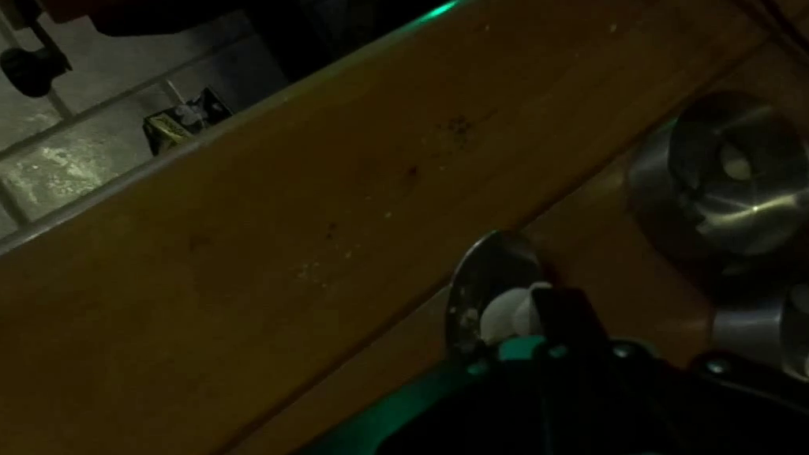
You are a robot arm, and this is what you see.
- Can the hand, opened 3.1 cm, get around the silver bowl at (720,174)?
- no
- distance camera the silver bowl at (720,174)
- Depth: 23.6 cm.
